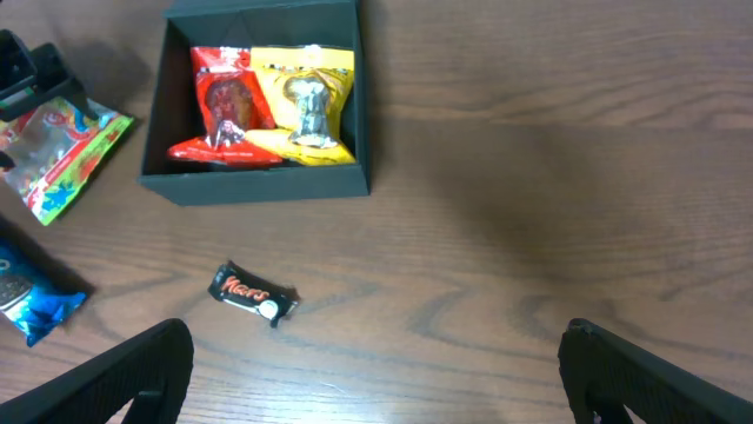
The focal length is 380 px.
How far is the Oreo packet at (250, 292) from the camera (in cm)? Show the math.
Real size: about 8.2 cm
Opposite edges: (215, 276), (290, 311)
Size in pixels = sqrt((290 - 215)^2 + (311 - 276)^2) = 83 px
Distance from the camera = focal length * real size / size in pixels = 380 * 8.2 / 83 = 37.5 cm
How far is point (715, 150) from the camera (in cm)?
38.1
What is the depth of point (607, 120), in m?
0.399
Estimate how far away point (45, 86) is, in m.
0.339
